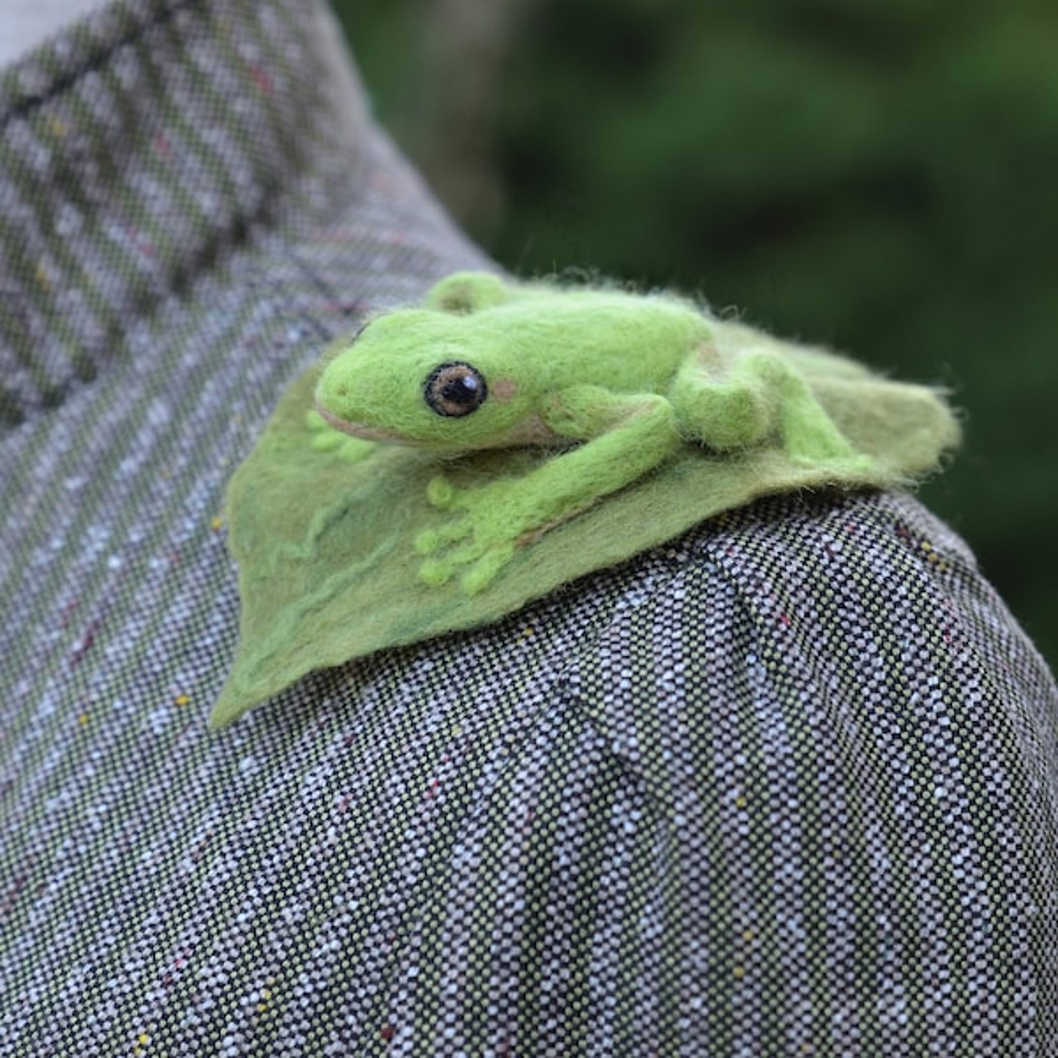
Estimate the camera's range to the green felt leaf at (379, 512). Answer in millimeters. 296
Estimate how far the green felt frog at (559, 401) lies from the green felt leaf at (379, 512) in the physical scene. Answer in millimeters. 31
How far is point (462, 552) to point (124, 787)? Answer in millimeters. 62
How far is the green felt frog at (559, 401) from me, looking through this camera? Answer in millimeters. 281
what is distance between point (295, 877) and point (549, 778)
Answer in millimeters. 36
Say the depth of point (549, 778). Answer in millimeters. 266
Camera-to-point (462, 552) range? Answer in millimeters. 282
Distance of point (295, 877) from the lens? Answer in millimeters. 277
